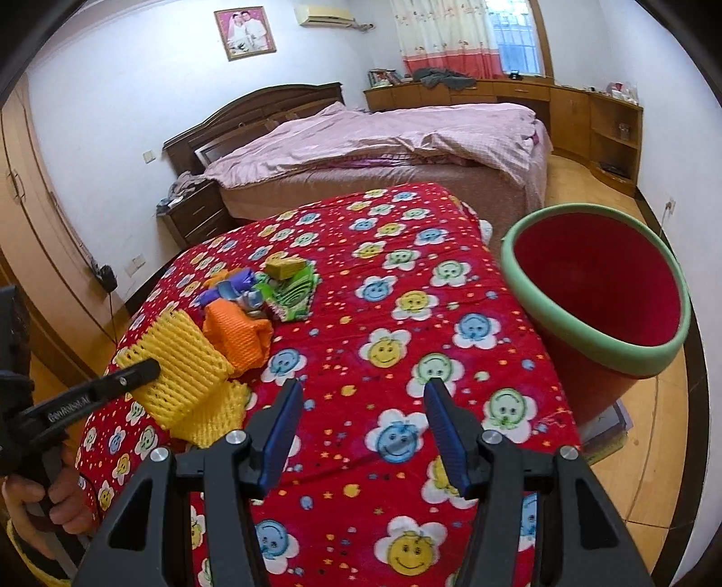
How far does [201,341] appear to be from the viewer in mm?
198

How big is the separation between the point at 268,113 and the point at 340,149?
1.63 m

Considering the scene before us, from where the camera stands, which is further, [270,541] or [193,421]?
[193,421]

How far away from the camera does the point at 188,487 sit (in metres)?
0.06

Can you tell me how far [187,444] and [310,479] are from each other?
125 mm

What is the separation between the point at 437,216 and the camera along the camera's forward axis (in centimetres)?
34.3

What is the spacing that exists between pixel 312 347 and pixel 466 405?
0.443ft

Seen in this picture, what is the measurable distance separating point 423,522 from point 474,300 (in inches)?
6.97

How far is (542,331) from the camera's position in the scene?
190 millimetres

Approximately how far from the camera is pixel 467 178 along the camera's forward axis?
2.435ft

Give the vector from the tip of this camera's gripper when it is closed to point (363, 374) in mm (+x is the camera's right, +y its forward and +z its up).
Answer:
(0, 75, -9)

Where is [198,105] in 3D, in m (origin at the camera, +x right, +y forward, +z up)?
(-1.328, 1.472, 1.689)

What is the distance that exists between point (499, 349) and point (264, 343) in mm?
194

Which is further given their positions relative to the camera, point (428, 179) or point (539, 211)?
point (428, 179)

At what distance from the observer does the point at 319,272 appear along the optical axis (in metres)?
0.31

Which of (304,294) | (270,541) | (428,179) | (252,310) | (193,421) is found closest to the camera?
(270,541)

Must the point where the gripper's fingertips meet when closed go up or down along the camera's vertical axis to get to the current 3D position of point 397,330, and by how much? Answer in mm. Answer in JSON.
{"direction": "up", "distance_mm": 23}

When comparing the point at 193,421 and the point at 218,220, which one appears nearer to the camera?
the point at 193,421

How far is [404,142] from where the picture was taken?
86.1 cm

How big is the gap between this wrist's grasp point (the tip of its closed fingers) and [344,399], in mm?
69

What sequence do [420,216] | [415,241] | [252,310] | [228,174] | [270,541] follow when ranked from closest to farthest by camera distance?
[270,541] → [252,310] → [415,241] → [420,216] → [228,174]

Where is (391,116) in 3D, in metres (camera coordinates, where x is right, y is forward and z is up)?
(0.223, 1.728, 1.511)

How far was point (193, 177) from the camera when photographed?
5.216 ft

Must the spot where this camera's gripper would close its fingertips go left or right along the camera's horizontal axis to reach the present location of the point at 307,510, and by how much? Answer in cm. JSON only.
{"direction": "left", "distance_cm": 3.5}

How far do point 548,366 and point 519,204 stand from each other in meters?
0.73

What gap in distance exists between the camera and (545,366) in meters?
0.17

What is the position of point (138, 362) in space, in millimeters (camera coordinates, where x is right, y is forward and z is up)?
(-174, 161, -38)
